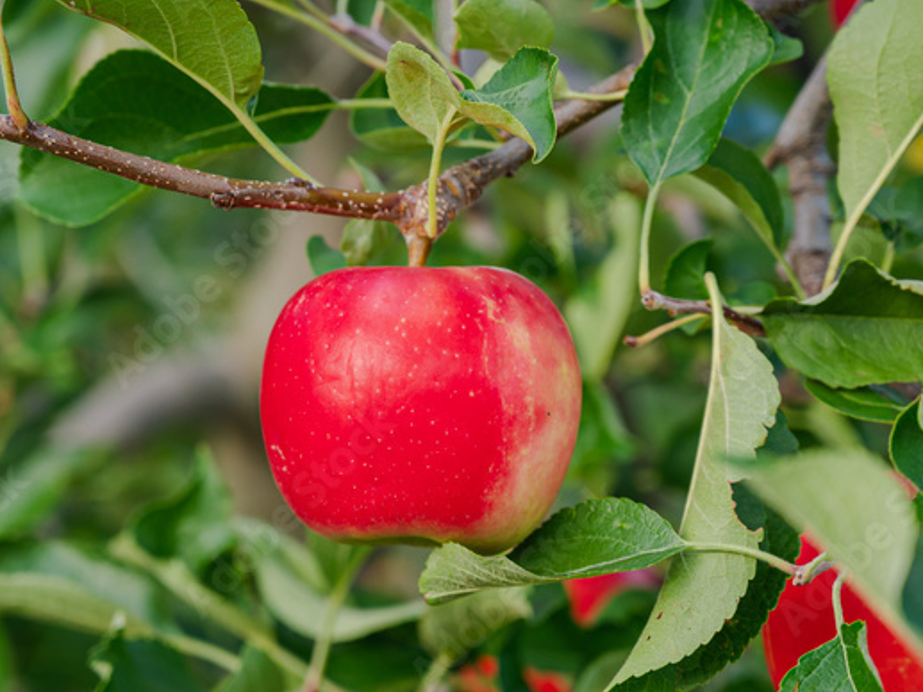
Does the green leaf @ column 713, row 582 sit beyond the 200 mm mark from the camera?
A: Yes B: No

A

Would you say the ripe red apple @ column 420, row 403 lies more than 180 mm from where the camera is?
A: Yes B: No

A

Is the spot at pixel column 311, row 425 more distant from the camera than 220 mm?
A: No B: Yes

B

Taking depth into account, what's the distance between the ripe red apple @ column 420, row 403 and the green leaf @ column 713, row 582?
A: 79 mm B: 158 mm

A

the spot at pixel column 813, row 480 vs the spot at pixel column 706, row 566, which is further away
A: the spot at pixel column 813, row 480 B: the spot at pixel column 706, row 566

B

Next, the distance between the spot at pixel column 311, row 425 and the spot at pixel column 706, row 566.
A: 99 mm B: 147 mm C: 66 mm

A

Let me know the depth of the spot at pixel column 702, row 118.
A: 191 mm B: 414 mm

B

